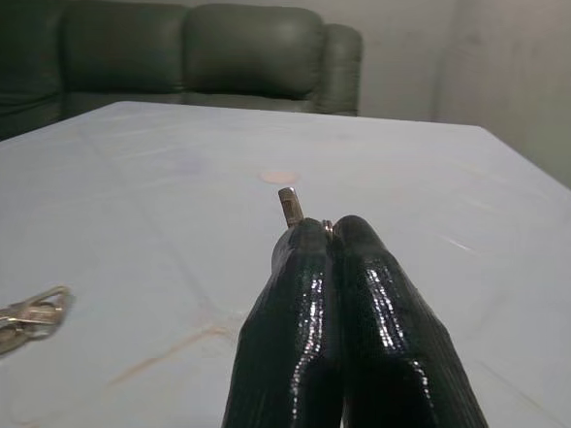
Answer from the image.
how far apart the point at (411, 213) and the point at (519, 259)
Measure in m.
Looks like 0.11 m.
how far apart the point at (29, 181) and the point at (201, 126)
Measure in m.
Looks like 0.41 m.
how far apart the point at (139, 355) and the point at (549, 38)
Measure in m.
Looks like 1.04 m.
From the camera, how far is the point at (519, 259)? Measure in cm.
32 cm or so.
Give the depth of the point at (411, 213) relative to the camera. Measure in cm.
It's roughly 40 cm from the lens.
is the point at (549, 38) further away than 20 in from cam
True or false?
True
